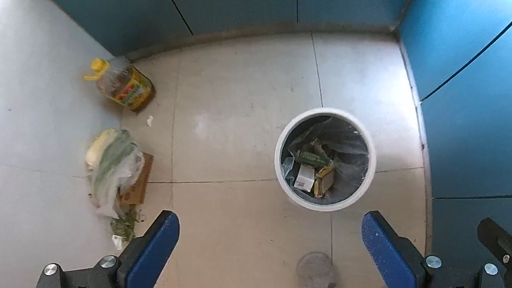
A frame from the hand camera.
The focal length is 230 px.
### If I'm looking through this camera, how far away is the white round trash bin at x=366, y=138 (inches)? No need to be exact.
Close to 20 in.

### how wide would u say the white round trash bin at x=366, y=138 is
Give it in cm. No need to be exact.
About 24 cm, judging by the image.

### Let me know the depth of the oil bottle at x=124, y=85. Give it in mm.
726 mm, roughly.

